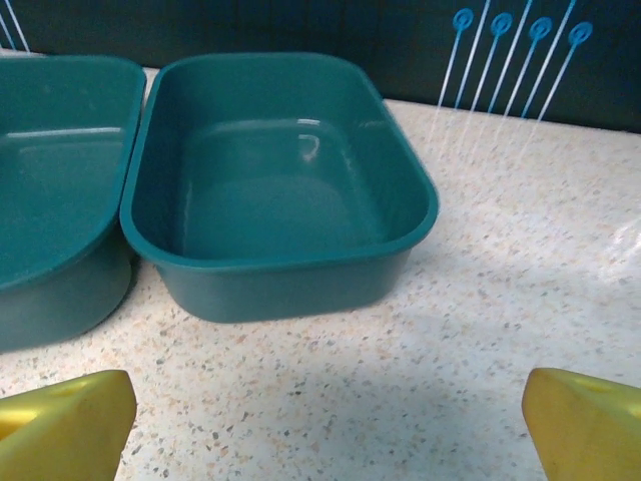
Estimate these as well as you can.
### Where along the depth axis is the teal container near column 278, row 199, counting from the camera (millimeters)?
about 300mm

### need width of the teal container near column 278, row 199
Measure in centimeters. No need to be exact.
about 16cm

